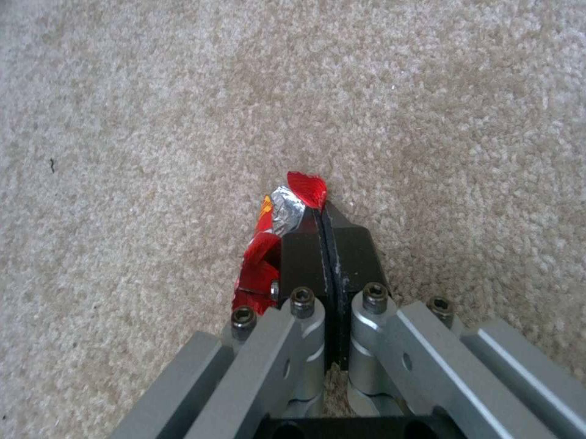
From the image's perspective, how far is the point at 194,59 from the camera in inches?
7.09

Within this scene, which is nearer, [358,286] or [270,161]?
[358,286]

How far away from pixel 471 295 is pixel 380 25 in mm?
108

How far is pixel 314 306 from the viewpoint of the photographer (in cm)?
8.7

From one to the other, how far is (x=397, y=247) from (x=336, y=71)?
0.248 ft

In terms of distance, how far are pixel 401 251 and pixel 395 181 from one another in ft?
0.076

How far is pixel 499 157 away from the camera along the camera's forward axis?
118 mm

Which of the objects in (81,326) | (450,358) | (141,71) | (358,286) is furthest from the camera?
(141,71)

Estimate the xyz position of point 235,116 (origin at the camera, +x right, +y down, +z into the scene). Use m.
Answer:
(-0.031, -0.041, 0.157)

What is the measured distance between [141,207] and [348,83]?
0.375 feet

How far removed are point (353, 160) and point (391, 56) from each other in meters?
0.047

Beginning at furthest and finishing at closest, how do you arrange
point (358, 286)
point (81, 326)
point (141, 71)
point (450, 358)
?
1. point (141, 71)
2. point (81, 326)
3. point (358, 286)
4. point (450, 358)

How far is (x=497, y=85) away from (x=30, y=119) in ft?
0.912

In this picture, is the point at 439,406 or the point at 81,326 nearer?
the point at 439,406

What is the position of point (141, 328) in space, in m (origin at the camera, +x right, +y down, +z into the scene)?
(-0.067, 0.036, 0.130)

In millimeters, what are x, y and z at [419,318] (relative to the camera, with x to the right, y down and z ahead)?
(31, 19, 75)

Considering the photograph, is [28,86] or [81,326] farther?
[28,86]

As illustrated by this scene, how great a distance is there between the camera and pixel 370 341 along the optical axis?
8.6cm

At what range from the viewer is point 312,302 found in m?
0.086

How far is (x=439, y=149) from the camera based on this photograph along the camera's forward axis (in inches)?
4.92

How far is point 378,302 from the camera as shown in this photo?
0.085m

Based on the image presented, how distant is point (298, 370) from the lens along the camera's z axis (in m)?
0.082

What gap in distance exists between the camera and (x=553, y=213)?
0.353 ft
